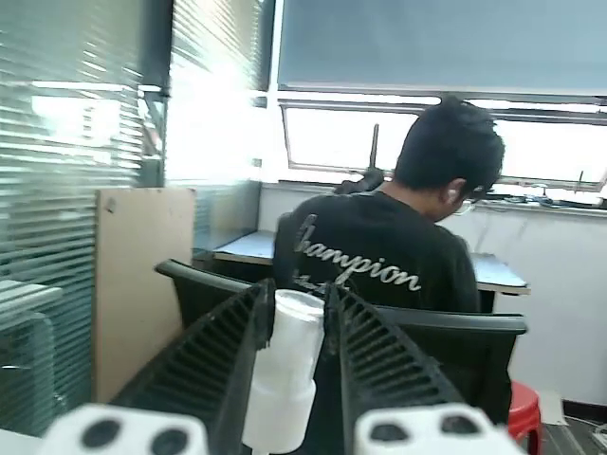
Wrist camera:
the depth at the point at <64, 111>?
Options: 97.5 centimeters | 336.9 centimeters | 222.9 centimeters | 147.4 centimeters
97.5 centimeters

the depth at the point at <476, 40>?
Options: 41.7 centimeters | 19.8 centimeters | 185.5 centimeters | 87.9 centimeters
185.5 centimeters

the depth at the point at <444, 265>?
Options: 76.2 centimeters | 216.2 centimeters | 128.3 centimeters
76.2 centimeters

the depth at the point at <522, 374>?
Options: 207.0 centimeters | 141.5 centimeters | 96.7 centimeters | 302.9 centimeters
207.0 centimeters

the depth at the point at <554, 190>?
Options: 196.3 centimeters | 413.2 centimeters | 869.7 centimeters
196.3 centimeters

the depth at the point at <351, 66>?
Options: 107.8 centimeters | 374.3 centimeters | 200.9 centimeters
200.9 centimeters

